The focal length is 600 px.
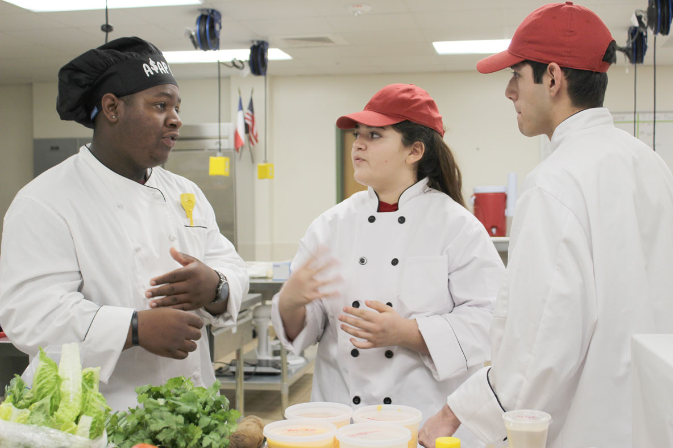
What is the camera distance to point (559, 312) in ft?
3.71

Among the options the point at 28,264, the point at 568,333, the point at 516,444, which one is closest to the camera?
the point at 516,444

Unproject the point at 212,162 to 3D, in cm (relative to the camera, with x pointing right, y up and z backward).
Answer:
(-104, 51, -502)

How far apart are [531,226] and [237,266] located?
0.96 meters

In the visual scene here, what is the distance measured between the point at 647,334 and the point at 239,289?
1.15 metres

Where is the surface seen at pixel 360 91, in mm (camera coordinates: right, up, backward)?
(280, 1572, -7102)

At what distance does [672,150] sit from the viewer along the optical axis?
6.62 metres

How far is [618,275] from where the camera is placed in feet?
3.79

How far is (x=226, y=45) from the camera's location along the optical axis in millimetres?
5840

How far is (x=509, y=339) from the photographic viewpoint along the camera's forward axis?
1.18 m

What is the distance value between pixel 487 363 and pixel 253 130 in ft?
12.3

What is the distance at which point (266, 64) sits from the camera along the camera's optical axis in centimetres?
568

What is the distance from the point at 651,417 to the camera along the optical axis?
30.6 inches

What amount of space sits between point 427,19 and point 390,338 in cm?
391

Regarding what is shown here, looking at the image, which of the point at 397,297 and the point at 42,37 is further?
the point at 42,37

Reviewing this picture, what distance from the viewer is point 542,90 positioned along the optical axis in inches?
52.2

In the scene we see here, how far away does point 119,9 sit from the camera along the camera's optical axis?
464cm

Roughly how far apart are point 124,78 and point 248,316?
2337 millimetres

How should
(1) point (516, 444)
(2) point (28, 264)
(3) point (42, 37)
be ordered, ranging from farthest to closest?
(3) point (42, 37) > (2) point (28, 264) > (1) point (516, 444)

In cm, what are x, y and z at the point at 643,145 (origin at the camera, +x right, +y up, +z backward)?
(65, 17, -128)

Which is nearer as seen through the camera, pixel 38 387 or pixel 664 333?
pixel 38 387

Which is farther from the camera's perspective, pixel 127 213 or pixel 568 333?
pixel 127 213

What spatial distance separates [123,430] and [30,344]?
451 millimetres
